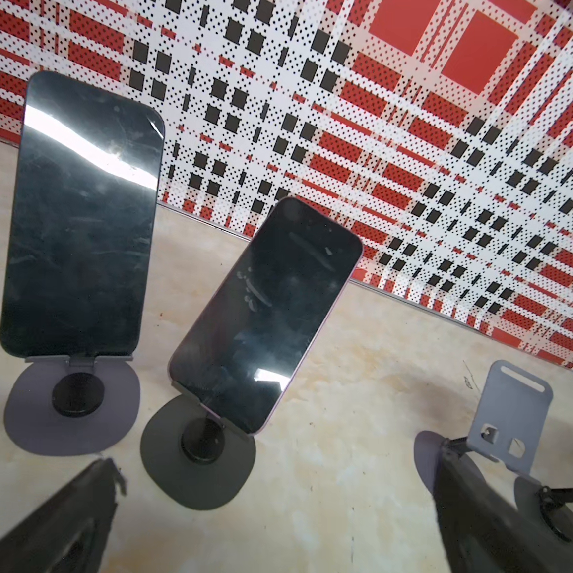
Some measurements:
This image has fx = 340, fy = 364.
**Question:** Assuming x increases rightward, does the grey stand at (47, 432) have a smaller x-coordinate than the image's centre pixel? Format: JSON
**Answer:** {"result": "yes"}

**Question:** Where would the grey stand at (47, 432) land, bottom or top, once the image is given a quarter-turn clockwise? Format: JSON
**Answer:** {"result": "top"}

